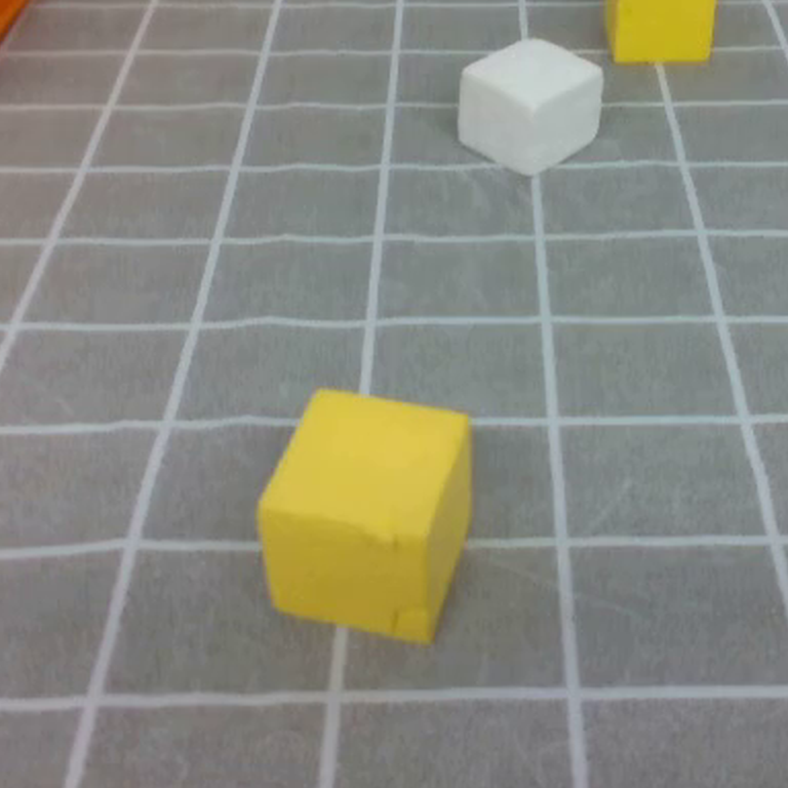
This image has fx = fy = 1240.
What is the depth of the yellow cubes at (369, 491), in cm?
25.7
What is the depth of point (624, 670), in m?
0.254
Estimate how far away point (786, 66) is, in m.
0.445
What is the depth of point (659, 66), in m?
0.445
